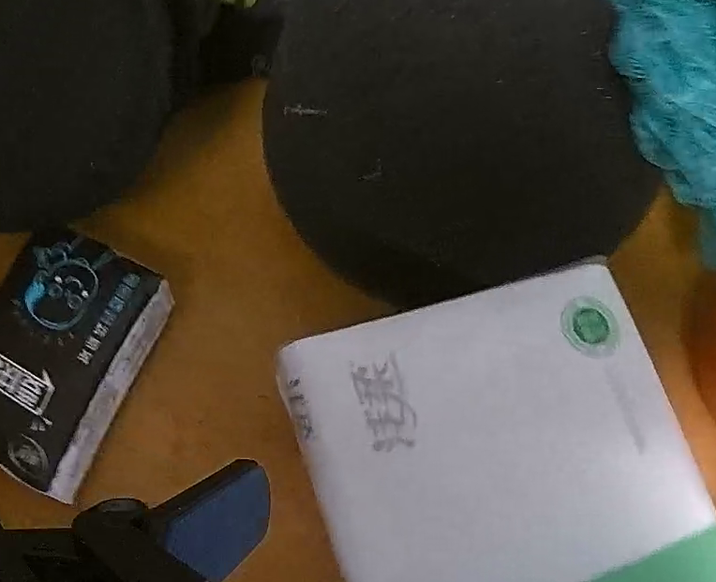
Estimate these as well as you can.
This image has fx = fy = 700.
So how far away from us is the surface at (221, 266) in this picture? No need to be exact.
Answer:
0.23 m
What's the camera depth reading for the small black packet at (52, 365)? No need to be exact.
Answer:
0.19 m
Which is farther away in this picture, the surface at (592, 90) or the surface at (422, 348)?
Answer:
the surface at (592, 90)
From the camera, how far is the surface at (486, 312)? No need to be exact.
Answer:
0.17 m
